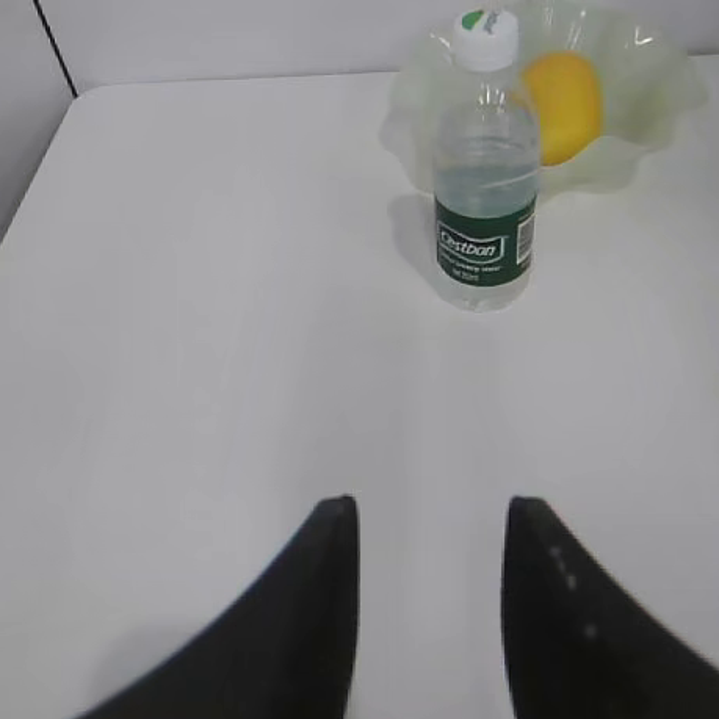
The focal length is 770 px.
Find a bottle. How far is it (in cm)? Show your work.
Pixel: (486, 137)
Endpoints: (434, 160), (539, 160)
Size in the image = 539 - 434 = 105 px
Actual size ≈ 5.5 cm
Distance from the camera = focal length * actual size / size in the image = 770 * 5.5 / 105 = 40.3 cm
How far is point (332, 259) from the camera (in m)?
0.512
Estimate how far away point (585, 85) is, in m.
0.540
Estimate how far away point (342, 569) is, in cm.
9.8
